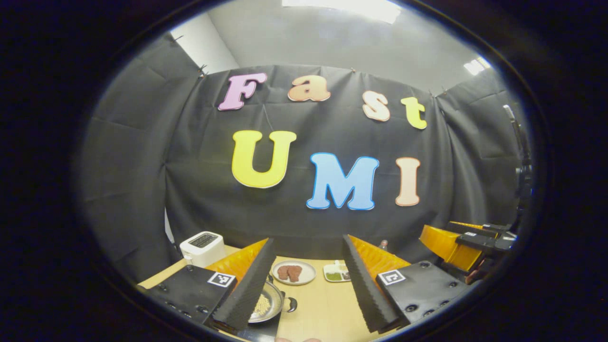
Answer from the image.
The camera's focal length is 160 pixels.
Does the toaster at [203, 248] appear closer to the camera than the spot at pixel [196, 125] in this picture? Yes.
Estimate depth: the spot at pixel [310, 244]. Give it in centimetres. 76.2 centimetres or so.
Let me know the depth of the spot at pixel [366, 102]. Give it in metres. About 0.756 metres.
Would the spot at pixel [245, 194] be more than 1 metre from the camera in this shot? No.
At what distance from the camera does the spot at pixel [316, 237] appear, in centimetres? Estimated at 76.1 centimetres.
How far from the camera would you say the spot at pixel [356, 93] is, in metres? The camera is 0.758 metres from the spot at pixel [356, 93].
